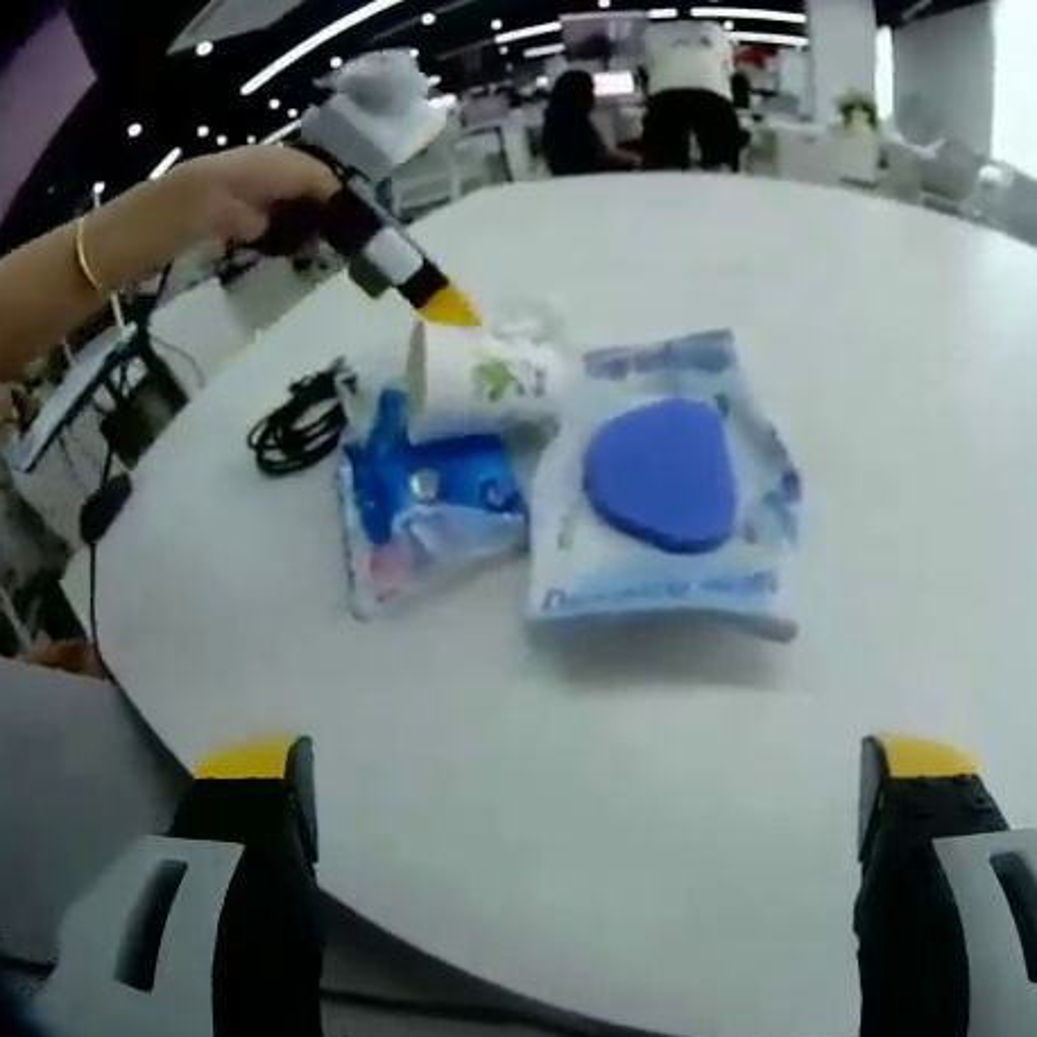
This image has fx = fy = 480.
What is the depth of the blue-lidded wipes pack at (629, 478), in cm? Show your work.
Actual size ≈ 13.2 cm
Edges: (538, 474), (800, 488)
Apparent size = √((800 − 538)² + (488 − 474)²) = 262 px
Distance from the camera = focal length × actual size / apparent size = 480 × 13.2 / 262 = 24.2 cm
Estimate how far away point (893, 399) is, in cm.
26.8
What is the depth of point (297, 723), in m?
0.19
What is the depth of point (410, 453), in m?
0.25
